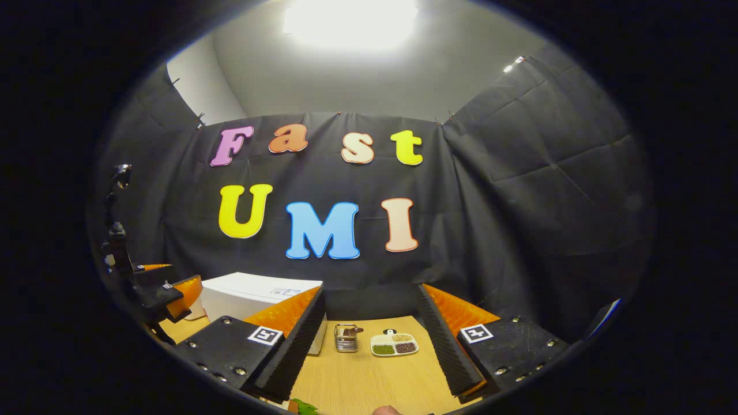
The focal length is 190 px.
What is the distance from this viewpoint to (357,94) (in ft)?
6.54

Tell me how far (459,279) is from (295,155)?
1.16 m

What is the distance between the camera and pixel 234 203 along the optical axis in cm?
77.3

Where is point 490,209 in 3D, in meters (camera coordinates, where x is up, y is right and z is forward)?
(0.009, 0.568, 0.740)

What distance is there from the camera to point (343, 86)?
72.17 inches

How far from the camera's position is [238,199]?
0.78 meters

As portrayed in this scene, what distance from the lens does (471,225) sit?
2.673ft

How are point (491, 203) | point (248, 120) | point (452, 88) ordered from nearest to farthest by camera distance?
point (491, 203), point (248, 120), point (452, 88)

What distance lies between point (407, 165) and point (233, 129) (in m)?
1.19

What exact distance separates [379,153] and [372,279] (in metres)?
0.78

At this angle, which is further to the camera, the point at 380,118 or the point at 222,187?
the point at 380,118

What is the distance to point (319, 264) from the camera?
0.80 meters

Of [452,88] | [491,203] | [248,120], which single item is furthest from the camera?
[452,88]

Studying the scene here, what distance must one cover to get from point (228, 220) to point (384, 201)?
840mm

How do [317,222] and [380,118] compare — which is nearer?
[317,222]

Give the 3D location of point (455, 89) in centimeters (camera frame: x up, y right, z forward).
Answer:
(174.1, 106.8, 165.3)

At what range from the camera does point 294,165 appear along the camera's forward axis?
0.89 m

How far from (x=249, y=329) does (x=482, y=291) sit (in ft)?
3.08

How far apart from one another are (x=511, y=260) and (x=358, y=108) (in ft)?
8.73

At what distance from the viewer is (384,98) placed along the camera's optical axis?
6.658ft

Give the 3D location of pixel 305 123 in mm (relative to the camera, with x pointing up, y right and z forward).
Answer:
(627, -413, 978)

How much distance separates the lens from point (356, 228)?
34.52 inches

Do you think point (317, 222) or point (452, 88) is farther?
point (452, 88)
